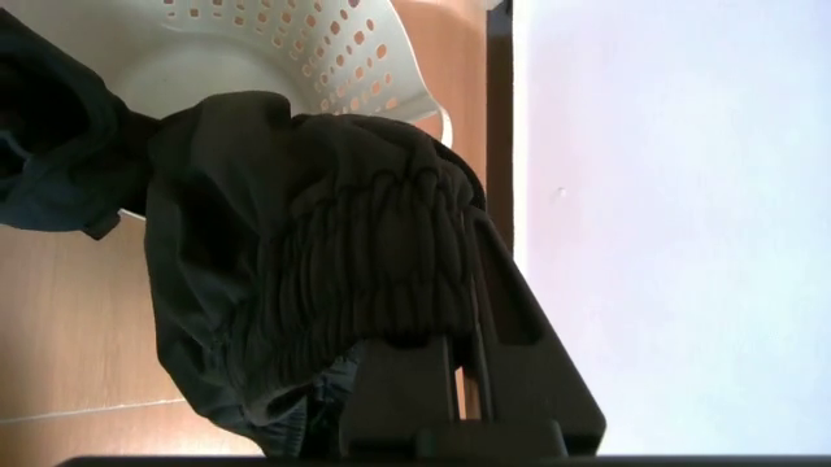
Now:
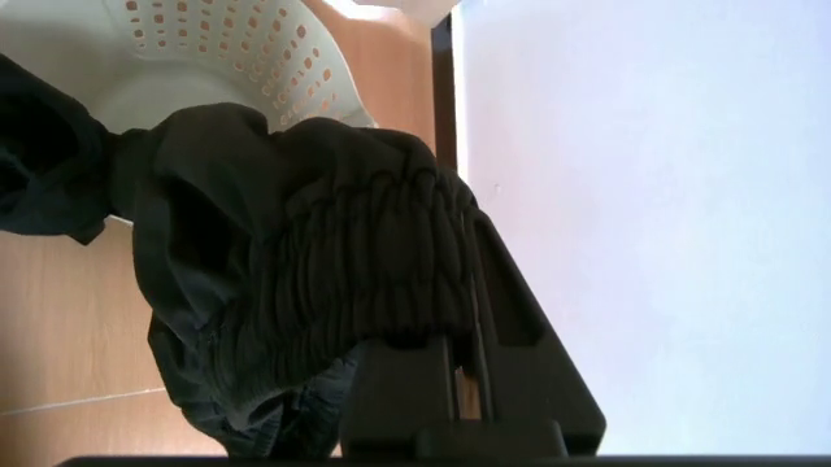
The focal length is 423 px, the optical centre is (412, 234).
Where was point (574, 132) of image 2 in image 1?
[667, 132]
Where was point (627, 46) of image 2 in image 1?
[752, 26]
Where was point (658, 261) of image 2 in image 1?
[783, 295]
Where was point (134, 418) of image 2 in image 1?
[147, 432]
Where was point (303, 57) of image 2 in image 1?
[353, 31]
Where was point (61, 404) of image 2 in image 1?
[69, 413]
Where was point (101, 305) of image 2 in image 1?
[116, 305]
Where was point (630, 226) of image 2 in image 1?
[741, 248]
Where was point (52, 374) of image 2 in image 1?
[60, 380]
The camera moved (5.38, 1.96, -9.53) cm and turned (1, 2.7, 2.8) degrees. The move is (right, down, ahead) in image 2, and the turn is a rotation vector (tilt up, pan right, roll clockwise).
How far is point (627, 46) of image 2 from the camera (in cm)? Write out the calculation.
Same point in image 1: (752, 26)
Lens distortion: small
Without the rotation = (752, 26) rotated by (-1, -2.7, -2.8) degrees = (708, 27)
Parallax in x = 708 - 627 = 81 px
Pixels from centre = 708 - 412 = 296 px
Depth = (focal length * move right - pixels from centre * move ahead) / parallax = (423 * 5.38 - 296 * (-9.53)) / 81 = (2275.74 - (-2820.88)) / 81 = 5096.62 / 81 = 62.9 cm
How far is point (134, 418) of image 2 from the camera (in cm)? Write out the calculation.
Same point in image 1: (147, 432)
Lens distortion: small
Without the rotation = (147, 432) rotated by (-1, -2.7, -2.8) degrees = (127, 461)
Parallax in y = 461 - 418 = 43 px
Pixels from centre = 461 - 234 = 227 px
Depth = (focal length * move down - pixels from centre * move ahead) / parallax = (423 * 1.96 - 227 * (-9.53)) / 43 = (829.08 - (-2163.31)) / 43 = 2992.39 / 43 = 69.6 cm
